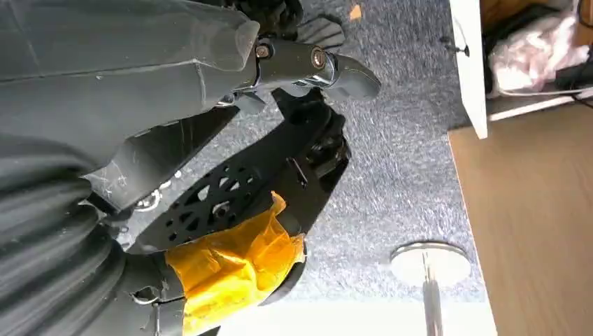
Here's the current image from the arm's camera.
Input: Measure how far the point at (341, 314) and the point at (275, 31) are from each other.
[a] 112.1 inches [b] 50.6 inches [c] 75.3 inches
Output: c
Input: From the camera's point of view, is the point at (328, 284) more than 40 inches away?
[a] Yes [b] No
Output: a
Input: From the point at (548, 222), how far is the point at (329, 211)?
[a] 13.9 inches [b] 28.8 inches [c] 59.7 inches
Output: b
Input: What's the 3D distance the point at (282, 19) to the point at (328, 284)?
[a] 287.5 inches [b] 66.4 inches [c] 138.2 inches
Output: b
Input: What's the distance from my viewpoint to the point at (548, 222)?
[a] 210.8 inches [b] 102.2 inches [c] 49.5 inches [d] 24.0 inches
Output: d
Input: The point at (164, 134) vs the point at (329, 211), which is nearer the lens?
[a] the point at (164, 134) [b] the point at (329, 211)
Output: a
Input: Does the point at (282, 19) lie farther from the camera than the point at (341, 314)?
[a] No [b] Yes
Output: a
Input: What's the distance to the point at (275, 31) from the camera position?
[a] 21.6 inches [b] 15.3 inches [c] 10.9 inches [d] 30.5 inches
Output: c
